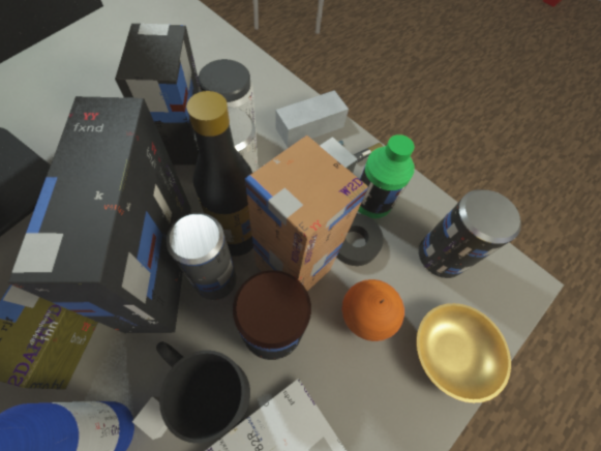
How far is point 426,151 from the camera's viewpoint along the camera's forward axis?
5.789ft

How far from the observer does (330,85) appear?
6.355ft

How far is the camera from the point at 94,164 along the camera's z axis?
264 millimetres

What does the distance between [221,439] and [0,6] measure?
0.528 meters

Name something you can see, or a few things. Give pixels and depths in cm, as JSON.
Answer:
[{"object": "bowl", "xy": [463, 353], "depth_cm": 40.8}, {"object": "can", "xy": [203, 254], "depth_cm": 30.3}, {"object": "block", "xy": [310, 118], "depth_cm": 51.5}, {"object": "box", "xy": [107, 220], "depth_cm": 24.3}]

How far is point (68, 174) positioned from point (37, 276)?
0.083 m

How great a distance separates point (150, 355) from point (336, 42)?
85.99 inches

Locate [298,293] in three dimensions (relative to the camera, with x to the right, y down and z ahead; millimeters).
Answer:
(-2, 64, 318)

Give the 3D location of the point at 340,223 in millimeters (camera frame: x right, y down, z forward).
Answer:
(35, -1, 296)

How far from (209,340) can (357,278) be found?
20.1cm

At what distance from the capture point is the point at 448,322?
0.422 meters

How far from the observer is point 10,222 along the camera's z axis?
435 mm

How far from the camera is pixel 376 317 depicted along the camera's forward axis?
1.186 feet

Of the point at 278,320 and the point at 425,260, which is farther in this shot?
the point at 425,260

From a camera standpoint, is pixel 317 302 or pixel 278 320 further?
pixel 317 302

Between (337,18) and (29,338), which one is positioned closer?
(29,338)

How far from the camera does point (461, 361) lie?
0.404 metres

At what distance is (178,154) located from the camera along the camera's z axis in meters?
0.485
